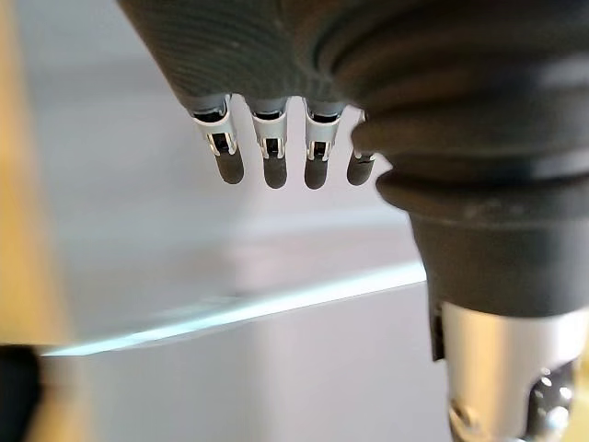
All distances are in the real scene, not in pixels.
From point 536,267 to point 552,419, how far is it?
38mm

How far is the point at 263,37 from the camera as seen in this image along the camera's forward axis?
7.1 cm

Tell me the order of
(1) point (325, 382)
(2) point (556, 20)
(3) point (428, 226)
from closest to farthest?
(2) point (556, 20), (3) point (428, 226), (1) point (325, 382)

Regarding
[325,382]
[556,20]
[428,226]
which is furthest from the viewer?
[325,382]

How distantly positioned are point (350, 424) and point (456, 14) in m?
0.666

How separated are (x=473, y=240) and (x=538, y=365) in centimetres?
3.2

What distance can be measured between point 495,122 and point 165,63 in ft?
0.293

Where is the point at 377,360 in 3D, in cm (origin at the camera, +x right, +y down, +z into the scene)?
(15.2, 25.8, 55.3)

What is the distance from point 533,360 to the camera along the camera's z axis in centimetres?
6.1

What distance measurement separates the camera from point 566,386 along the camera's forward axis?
62 millimetres

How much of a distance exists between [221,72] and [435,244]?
0.259ft

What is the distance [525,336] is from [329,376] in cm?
54.7

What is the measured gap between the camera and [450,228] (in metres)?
0.062

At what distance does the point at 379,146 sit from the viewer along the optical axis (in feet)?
0.225

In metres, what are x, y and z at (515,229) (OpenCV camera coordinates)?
(0.042, 0.000, 0.054)

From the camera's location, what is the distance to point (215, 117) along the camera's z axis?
0.485ft

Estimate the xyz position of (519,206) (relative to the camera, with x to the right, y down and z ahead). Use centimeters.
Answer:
(4.0, -0.4, 5.1)

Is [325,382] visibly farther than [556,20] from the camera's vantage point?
Yes

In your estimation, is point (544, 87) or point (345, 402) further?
point (345, 402)

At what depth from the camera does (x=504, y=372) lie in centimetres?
6.4

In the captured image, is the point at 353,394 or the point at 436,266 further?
the point at 353,394

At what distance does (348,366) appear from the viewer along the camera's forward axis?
0.545 meters

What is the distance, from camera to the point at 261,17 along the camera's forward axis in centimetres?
6.8
